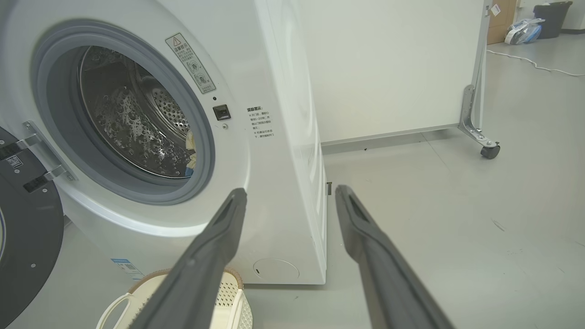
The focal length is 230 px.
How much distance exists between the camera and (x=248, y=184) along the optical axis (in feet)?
1.258

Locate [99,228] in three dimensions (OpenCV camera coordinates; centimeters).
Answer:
(-46.3, 15.3, 52.1)

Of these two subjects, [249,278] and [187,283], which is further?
[249,278]

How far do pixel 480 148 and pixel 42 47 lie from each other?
1.292m

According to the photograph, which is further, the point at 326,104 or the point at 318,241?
the point at 326,104

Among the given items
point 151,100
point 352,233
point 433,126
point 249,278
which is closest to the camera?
point 352,233

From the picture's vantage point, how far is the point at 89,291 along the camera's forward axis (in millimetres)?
710

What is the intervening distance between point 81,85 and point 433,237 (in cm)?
90.4

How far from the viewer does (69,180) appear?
18.13 inches

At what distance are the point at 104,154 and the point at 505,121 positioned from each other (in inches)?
59.57

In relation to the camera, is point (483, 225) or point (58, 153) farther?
point (483, 225)

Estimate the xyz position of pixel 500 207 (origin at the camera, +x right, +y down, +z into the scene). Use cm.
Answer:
(61.7, 12.9, 64.9)

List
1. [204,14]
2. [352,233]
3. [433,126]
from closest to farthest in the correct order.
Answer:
1. [352,233]
2. [204,14]
3. [433,126]

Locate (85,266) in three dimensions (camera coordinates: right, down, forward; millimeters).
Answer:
(-788, 390, 817)

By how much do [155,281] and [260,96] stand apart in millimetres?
513

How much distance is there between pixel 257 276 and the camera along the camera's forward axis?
54.9 centimetres

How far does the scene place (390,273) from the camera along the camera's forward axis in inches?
2.64

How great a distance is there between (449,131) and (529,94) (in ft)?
2.075

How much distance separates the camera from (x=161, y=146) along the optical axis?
61.2 cm

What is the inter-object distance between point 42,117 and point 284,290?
0.625 meters

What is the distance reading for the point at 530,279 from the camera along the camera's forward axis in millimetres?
475

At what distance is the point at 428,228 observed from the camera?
648 millimetres

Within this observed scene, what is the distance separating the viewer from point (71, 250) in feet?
3.022
